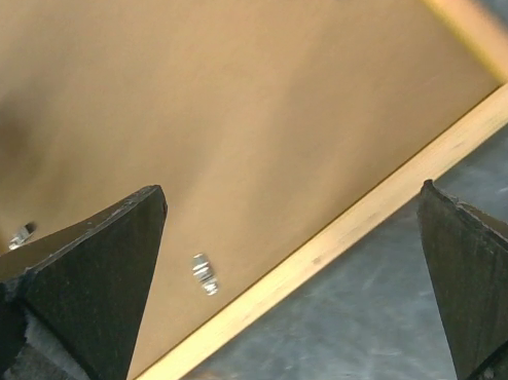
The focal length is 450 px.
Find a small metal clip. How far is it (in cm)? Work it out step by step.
Pixel: (202, 268)
Opposite edges: (196, 254), (211, 294)
Span in the image = √((211 - 196)² + (294 - 254)²) = 43 px
True span ≈ 2.5 cm
Depth = focal length · true span / span in the image = 450 · 2.5 / 43 = 26.2 cm
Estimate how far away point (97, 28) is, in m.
0.293
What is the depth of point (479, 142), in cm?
22.1
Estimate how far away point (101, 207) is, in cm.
28.8
